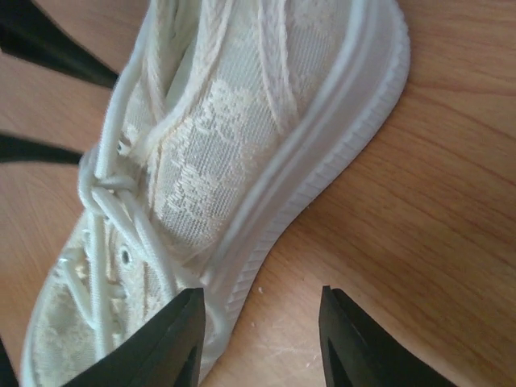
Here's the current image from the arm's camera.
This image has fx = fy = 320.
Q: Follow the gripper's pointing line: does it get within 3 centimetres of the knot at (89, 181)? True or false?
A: False.
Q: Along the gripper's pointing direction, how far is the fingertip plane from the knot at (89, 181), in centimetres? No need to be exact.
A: Around 3 centimetres to go.
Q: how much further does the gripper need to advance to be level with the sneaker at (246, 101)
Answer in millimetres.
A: That'd be 17 millimetres.
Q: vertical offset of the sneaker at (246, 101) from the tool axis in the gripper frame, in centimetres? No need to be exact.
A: It's 6 centimetres up in the gripper's frame.
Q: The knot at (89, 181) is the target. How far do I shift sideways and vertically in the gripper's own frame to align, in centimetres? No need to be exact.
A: The alignment correction needed for the knot at (89, 181) in the gripper frame is 6 centimetres to the left and 3 centimetres up.
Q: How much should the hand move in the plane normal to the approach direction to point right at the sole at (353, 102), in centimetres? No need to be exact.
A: Shift 3 centimetres to the right and 5 centimetres up.
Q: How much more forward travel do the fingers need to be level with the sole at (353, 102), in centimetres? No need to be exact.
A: Around 4 centimetres to go.
